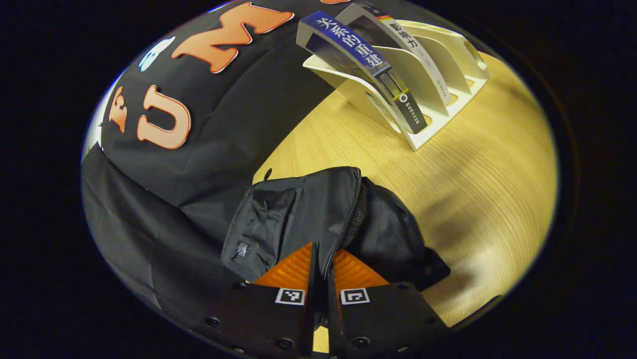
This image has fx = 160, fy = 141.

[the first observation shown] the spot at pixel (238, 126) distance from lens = 57 centimeters
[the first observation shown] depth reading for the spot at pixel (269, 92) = 51 centimeters
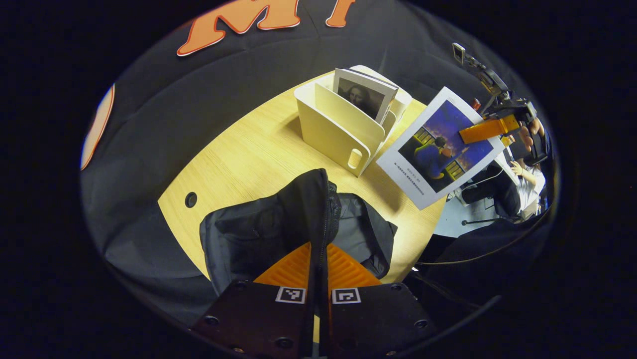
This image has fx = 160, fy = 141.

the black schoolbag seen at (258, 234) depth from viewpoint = 35 centimeters
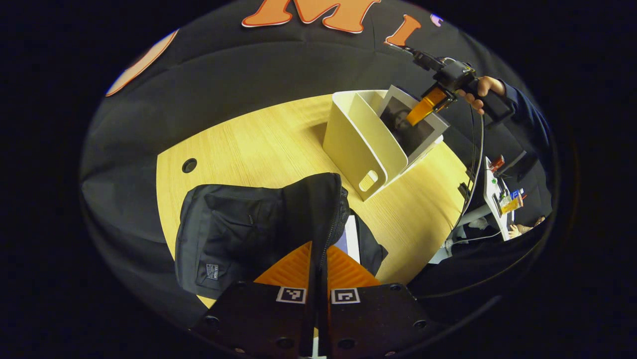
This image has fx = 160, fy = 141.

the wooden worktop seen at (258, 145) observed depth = 48 centimeters
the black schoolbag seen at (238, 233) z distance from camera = 31 centimeters
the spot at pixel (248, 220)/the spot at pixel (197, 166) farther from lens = the spot at pixel (197, 166)
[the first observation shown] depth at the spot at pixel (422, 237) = 16 centimeters
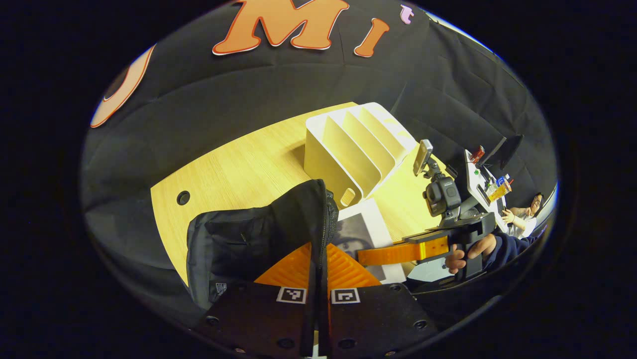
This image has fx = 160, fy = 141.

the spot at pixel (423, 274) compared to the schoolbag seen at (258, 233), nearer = the schoolbag seen at (258, 233)
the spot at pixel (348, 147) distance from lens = 42 centimeters
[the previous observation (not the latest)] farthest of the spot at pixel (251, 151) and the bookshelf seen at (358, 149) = the spot at pixel (251, 151)
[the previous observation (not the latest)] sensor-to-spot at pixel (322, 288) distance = 7 centimeters
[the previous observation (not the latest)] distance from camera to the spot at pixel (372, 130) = 37 centimeters
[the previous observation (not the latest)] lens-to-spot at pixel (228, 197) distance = 34 centimeters
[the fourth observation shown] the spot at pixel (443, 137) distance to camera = 91 centimeters
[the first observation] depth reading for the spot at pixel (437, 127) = 20 centimeters
